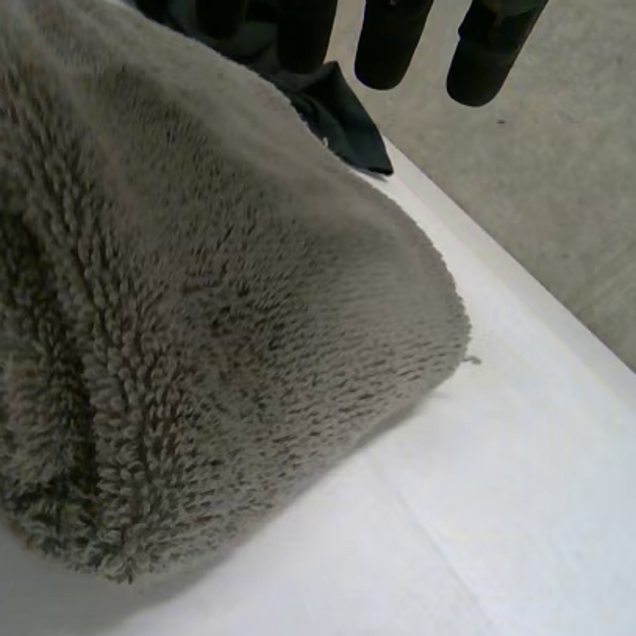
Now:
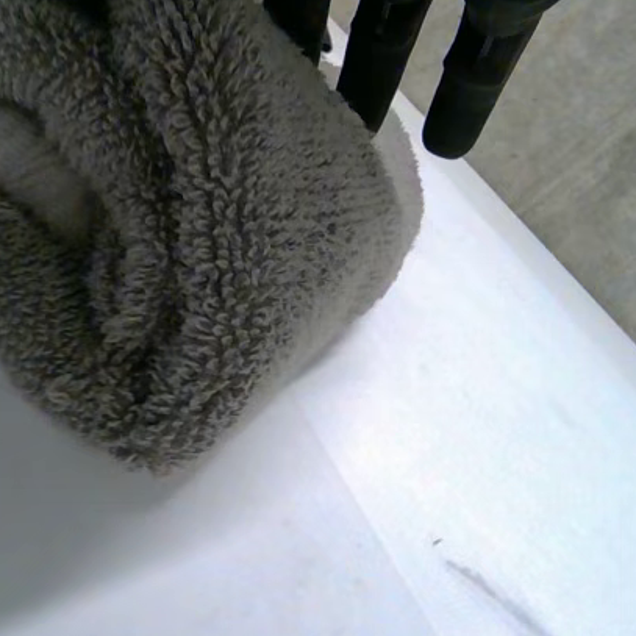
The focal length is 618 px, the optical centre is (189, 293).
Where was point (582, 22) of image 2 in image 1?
[622, 130]
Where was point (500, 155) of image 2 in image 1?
[551, 254]
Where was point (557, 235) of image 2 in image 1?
[616, 334]
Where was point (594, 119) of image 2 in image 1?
out of view
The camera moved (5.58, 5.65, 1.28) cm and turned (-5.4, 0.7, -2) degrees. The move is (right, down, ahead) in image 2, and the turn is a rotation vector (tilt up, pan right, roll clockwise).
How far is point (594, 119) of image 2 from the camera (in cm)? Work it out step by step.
In image 1: out of view, so can't triangulate
Depth ≈ 59.2 cm
